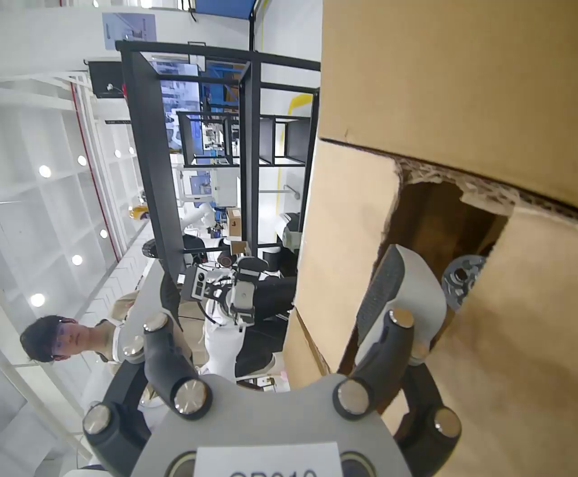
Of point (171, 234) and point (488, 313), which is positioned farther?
point (171, 234)

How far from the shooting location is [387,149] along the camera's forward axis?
0.118 m

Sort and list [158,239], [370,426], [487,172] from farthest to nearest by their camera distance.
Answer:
[158,239] > [487,172] > [370,426]

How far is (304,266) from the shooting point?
27.9cm

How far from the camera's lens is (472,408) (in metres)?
0.081

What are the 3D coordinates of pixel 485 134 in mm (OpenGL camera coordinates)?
(69, 35, -71)

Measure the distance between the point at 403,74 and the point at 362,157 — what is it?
0.161 feet

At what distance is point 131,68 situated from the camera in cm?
52.8

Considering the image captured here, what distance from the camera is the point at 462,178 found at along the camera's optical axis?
3.33 inches

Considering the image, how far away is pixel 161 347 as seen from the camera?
7.0 centimetres

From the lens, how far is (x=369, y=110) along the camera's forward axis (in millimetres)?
127

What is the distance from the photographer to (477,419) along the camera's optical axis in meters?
0.078

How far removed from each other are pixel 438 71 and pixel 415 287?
0.281 feet

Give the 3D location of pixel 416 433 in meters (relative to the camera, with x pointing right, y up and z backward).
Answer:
(0.040, -0.061, -0.063)

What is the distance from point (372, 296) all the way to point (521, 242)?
0.051m

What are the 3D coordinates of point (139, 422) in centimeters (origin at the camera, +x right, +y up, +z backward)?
(-4.7, -5.9, -6.5)

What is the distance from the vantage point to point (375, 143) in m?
0.127

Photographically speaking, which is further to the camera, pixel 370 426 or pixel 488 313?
pixel 488 313

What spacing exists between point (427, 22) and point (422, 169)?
60mm

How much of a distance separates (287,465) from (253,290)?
406 millimetres

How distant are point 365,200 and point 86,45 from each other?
13.709 feet

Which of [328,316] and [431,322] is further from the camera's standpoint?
[328,316]

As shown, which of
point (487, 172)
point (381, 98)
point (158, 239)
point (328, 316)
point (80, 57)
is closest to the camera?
point (487, 172)
